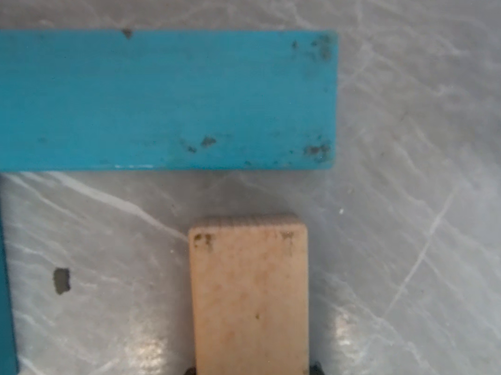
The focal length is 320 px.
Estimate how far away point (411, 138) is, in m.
0.089
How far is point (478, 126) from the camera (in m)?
0.089
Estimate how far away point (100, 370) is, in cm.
9.7
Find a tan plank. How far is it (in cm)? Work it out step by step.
Location: (247, 254)
Opposite edges: (196, 356), (308, 354)
Size in pixels = sqrt((308 - 196)**2 + (356 - 354)**2) = 112 px
True size ~ 2.9 cm
Distance from the camera = focal length * true size / size in pixels = 320 * 2.9 / 112 = 8.3 cm
